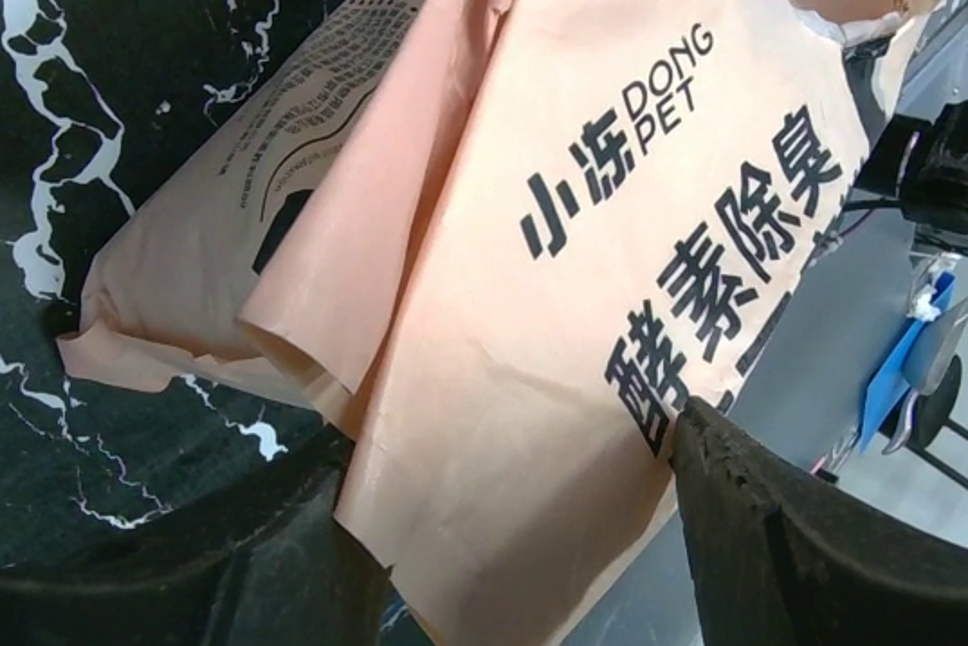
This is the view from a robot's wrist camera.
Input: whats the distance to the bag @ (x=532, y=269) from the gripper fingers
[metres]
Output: It's 0.033 metres.
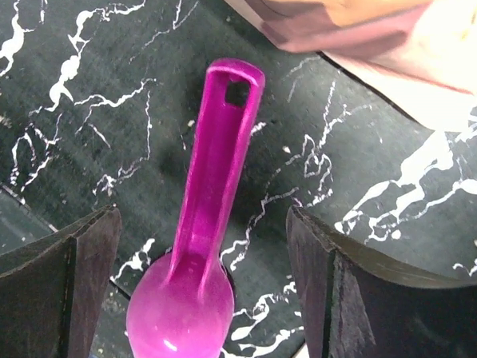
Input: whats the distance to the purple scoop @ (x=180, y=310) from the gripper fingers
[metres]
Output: It's 0.058 metres.
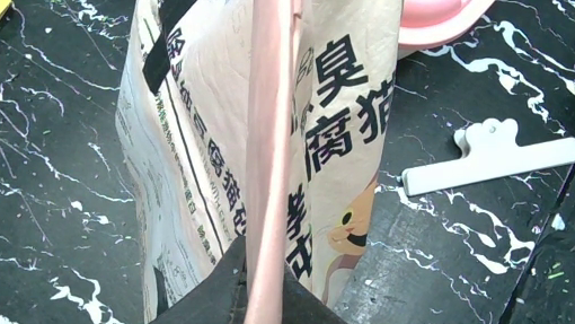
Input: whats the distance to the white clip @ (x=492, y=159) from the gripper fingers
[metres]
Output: It's 0.295 metres.
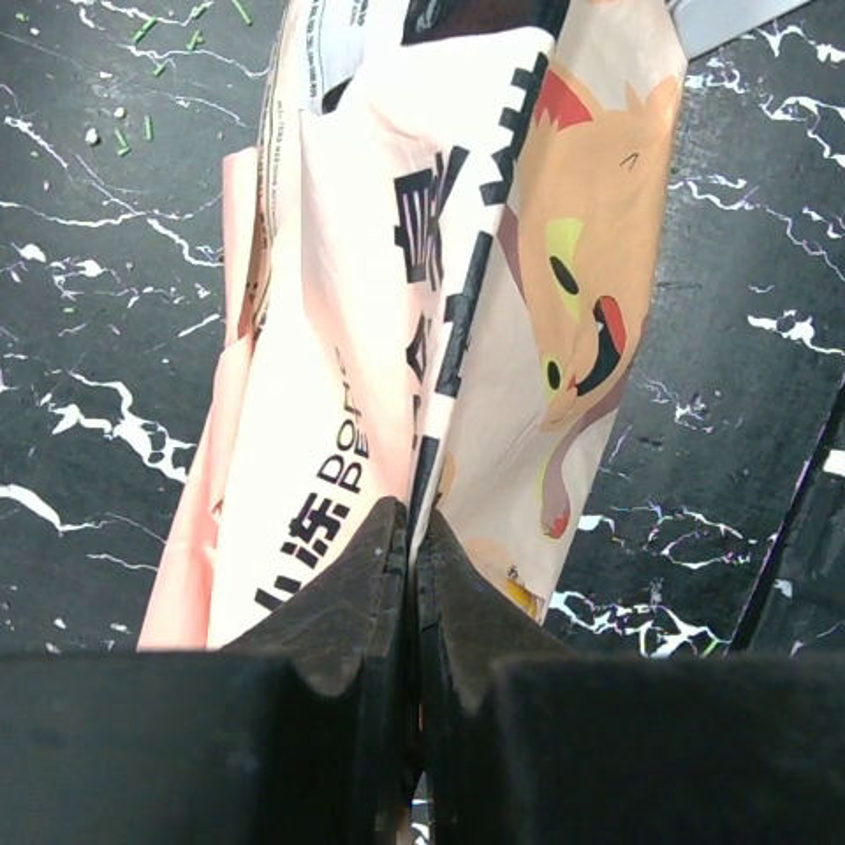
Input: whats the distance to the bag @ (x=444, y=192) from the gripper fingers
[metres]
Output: It's 0.062 metres.
